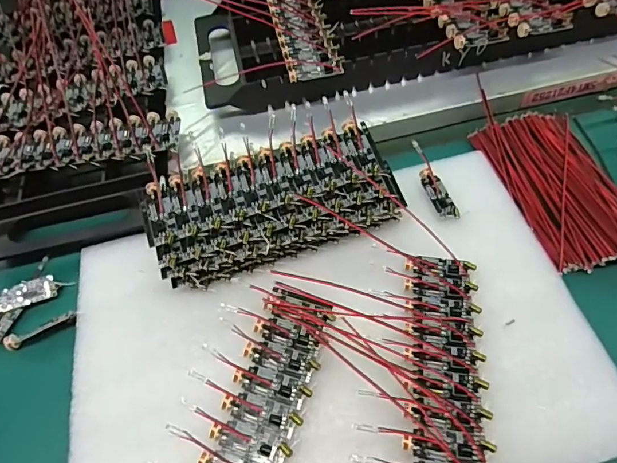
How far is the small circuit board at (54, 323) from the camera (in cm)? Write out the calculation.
Opposite edges: (3, 346), (76, 318)
Real size: about 5.2 cm
Apparent size = sqrt((76 - 3)^2 + (346 - 318)^2) = 78 px
Focal length: about 450 px
Distance from the camera = focal length * real size / apparent size = 450 * 5.2 / 78 = 30.0 cm
